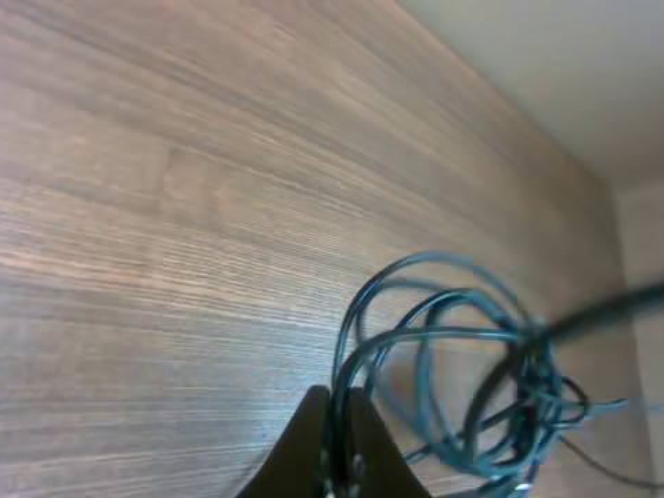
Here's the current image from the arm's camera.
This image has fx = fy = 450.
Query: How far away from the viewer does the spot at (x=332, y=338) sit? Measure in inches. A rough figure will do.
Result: 14 in
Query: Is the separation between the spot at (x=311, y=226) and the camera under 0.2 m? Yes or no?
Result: no
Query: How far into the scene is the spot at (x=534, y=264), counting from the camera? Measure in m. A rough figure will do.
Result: 0.61 m
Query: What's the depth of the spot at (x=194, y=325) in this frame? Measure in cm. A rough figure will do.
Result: 28 cm
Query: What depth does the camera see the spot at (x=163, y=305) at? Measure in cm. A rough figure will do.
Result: 27 cm
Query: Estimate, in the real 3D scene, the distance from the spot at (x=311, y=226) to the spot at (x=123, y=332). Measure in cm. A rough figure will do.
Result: 16 cm
